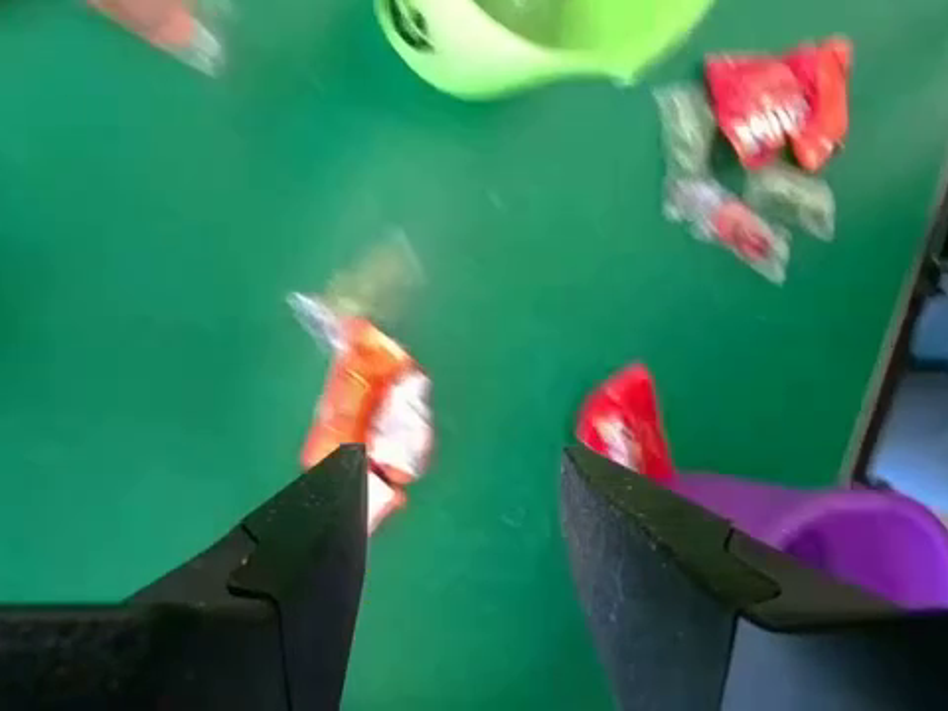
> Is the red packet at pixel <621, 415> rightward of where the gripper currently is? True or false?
true
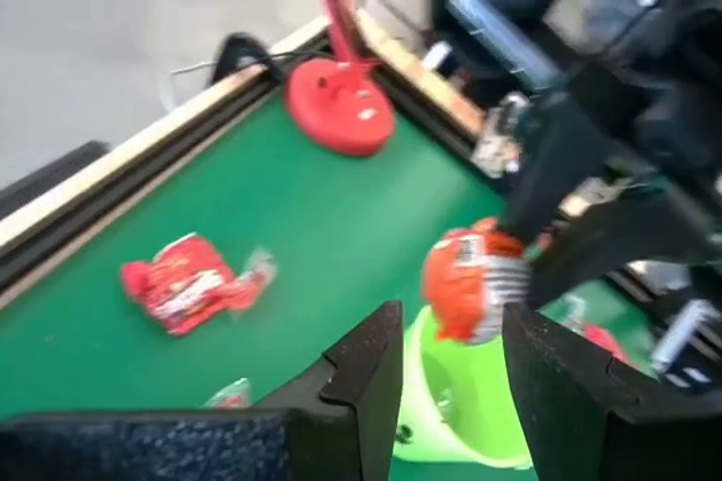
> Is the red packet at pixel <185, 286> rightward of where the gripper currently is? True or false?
false
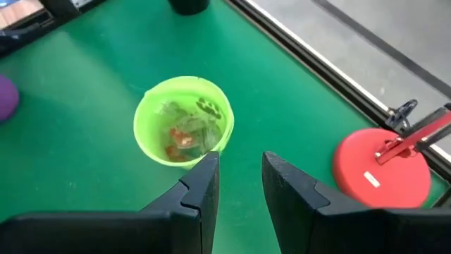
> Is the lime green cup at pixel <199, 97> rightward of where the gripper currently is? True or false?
false
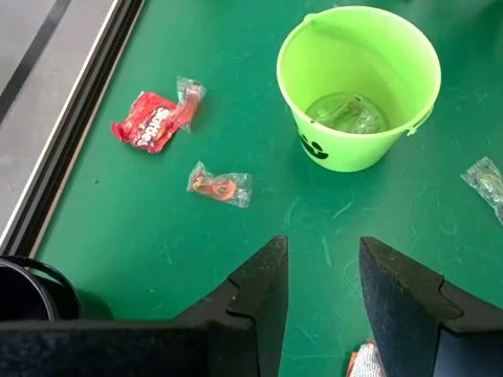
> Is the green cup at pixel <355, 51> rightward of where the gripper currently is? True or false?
true
